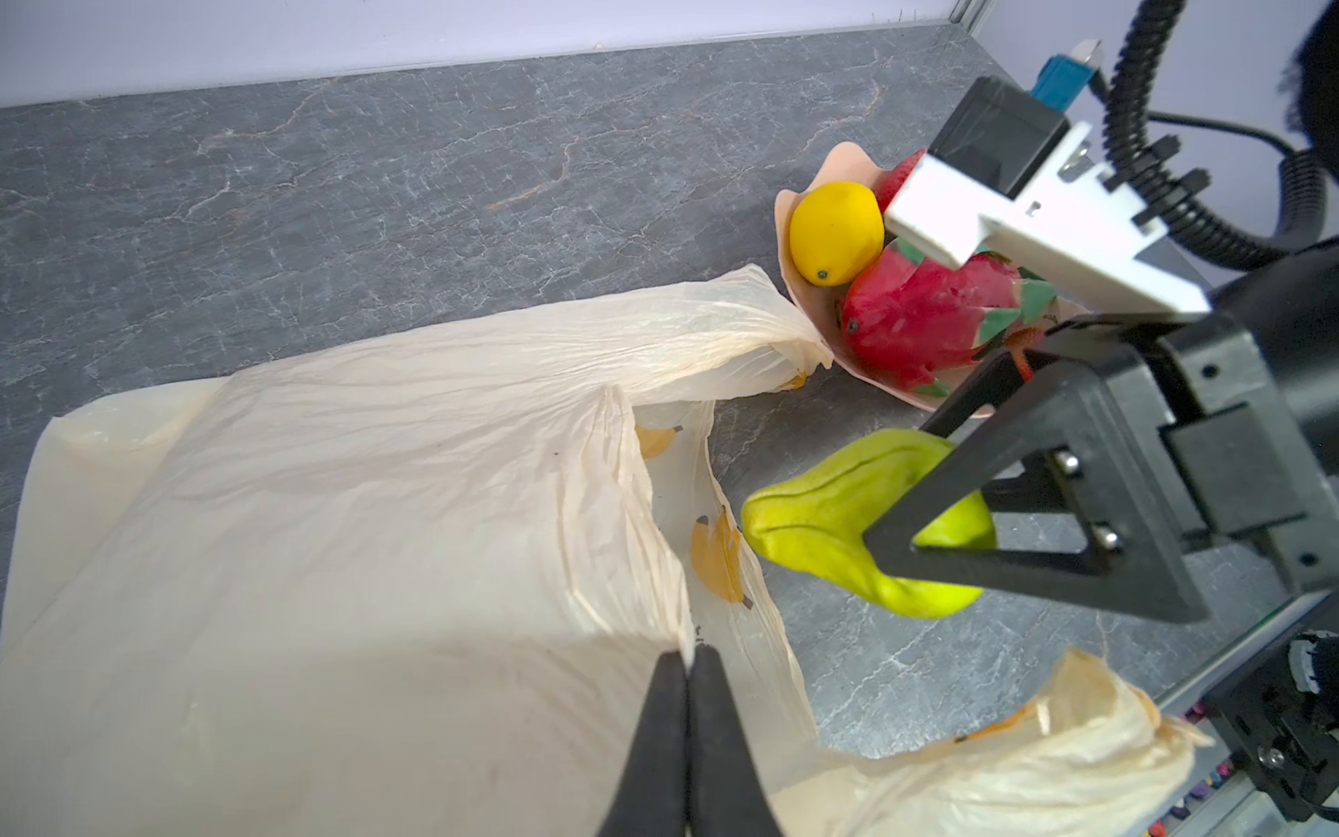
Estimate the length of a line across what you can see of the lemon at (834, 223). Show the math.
Real size ~ 7.1 cm
Edge pixels: (829, 183), (843, 283)
Size in the image = sqrt((843 - 829)**2 + (283 - 183)**2) = 101 px
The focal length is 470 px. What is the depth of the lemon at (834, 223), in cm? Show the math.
Distance from the camera = focal length * real size / size in the image = 470 * 7.1 / 101 = 33.0 cm
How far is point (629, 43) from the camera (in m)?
0.544
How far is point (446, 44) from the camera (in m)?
0.485
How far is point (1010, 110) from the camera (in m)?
0.138
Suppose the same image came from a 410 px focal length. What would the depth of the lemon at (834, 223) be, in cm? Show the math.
Distance from the camera = focal length * real size / size in the image = 410 * 7.1 / 101 = 28.8 cm
